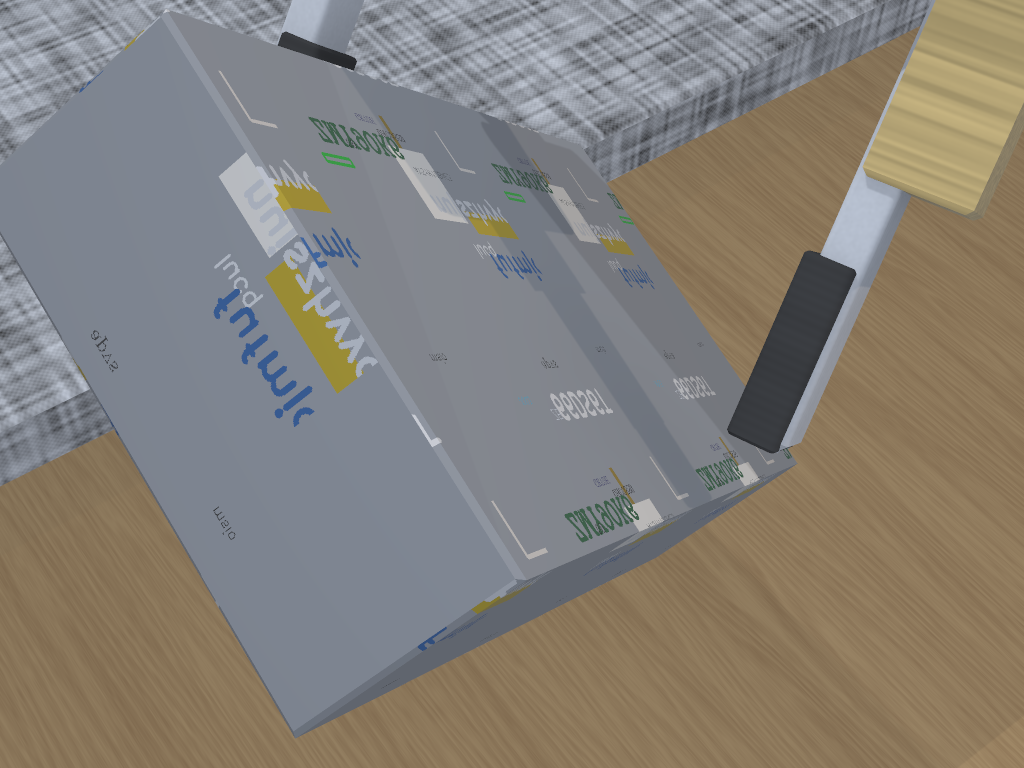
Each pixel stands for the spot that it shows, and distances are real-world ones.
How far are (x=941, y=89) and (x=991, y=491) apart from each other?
1.10 metres

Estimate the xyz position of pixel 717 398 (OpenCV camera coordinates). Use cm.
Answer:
(4.0, 0.3, 29.6)

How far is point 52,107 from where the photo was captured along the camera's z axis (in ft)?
1.97

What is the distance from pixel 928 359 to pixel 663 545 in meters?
1.11

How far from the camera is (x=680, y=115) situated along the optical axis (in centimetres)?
61.9

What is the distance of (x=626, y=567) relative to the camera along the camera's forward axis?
0.29m

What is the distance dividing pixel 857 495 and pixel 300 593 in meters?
1.11

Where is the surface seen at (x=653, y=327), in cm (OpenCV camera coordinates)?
(2.7, -1.1, 28.9)

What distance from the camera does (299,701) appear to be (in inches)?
7.25

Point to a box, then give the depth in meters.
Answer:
(368, 353), 0.179 meters

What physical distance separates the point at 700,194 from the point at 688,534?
119.4 cm

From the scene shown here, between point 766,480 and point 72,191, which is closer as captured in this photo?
point 72,191

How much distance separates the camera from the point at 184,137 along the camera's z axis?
0.615 ft

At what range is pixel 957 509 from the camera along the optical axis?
4.085ft

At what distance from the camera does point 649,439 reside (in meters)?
0.24

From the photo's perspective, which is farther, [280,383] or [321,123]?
[321,123]

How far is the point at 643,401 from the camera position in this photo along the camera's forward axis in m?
0.25

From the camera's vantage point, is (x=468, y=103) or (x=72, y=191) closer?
(x=72, y=191)
